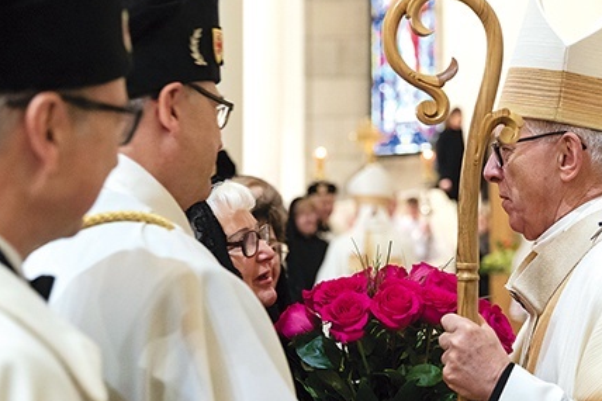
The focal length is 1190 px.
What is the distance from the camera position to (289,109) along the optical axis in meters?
23.7

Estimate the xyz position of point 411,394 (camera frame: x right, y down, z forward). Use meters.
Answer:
(0.28, 0.48, 2.95)

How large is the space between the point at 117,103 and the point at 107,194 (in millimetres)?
450

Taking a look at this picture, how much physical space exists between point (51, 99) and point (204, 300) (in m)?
0.53

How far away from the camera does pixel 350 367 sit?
2992 millimetres

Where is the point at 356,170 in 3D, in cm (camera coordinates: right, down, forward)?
(107, -57, 2295)

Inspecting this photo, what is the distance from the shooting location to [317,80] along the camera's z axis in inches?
938

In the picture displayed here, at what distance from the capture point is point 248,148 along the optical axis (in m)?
14.2

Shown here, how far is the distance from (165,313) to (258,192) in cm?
246

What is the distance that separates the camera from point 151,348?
1.89 meters

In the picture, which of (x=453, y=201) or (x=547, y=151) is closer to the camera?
(x=547, y=151)

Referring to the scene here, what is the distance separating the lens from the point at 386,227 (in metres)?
15.5

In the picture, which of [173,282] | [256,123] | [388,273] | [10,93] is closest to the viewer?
[10,93]

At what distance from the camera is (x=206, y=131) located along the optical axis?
2155mm

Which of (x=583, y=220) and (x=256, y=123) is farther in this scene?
(x=256, y=123)

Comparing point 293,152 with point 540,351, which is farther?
point 293,152

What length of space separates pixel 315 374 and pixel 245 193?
36.7 inches

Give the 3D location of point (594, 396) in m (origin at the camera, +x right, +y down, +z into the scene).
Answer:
(0.74, 0.50, 2.99)

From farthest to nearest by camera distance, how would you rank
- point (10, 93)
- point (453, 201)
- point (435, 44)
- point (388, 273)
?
point (435, 44), point (453, 201), point (388, 273), point (10, 93)

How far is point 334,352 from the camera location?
9.80 ft

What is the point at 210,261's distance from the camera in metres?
2.02

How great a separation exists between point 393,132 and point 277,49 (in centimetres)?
747

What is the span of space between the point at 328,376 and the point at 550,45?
4.14 ft
